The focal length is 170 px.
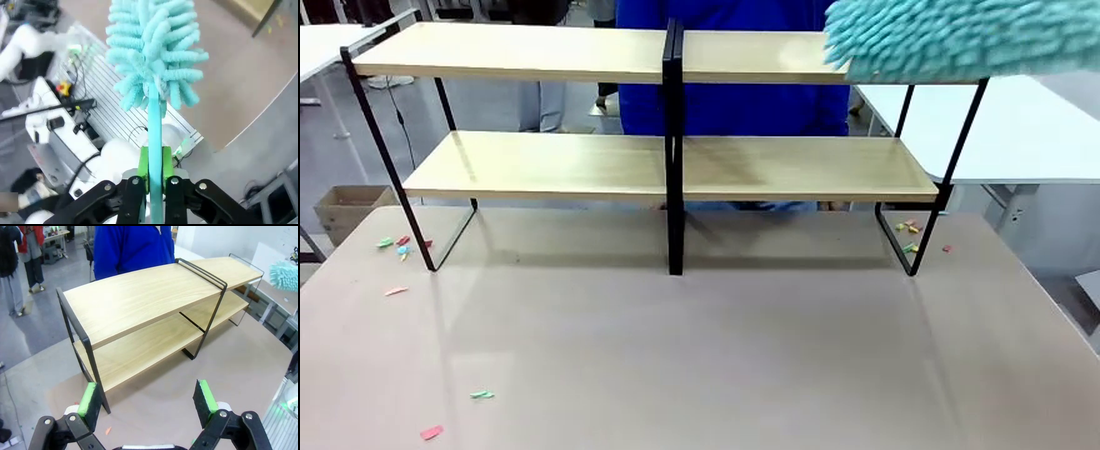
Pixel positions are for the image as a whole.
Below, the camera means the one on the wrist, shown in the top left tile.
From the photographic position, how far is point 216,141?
1.958ft

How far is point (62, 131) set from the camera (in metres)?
1.022

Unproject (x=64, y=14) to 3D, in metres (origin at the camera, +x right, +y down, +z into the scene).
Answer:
(-1.236, -1.483, 1.926)

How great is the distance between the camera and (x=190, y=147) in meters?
0.775

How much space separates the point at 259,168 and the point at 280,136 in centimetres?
35.9

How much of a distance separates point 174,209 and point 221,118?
55.5 centimetres

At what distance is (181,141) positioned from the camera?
77.5 cm

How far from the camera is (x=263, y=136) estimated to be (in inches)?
48.10

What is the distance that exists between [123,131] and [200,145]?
2.796 ft

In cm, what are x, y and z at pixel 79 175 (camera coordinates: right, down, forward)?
(-46.5, 39.9, 101.9)

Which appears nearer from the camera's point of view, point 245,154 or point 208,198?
point 208,198

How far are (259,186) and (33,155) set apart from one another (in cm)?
193.5

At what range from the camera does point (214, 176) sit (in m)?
1.478

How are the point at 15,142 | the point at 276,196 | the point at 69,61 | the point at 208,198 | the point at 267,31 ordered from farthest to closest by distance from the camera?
the point at 15,142 > the point at 276,196 > the point at 69,61 > the point at 267,31 > the point at 208,198

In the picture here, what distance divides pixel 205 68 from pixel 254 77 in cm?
17.9

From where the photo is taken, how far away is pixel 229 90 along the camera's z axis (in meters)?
0.537

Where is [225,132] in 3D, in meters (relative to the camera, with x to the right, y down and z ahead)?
(0.282, 0.063, 0.576)

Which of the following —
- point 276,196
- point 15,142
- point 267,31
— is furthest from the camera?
point 15,142

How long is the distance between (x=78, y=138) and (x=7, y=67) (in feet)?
1.937

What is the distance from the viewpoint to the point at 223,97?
1.812ft

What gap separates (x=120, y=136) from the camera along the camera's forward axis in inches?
37.33

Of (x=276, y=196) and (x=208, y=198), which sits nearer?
(x=208, y=198)

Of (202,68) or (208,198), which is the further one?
(202,68)
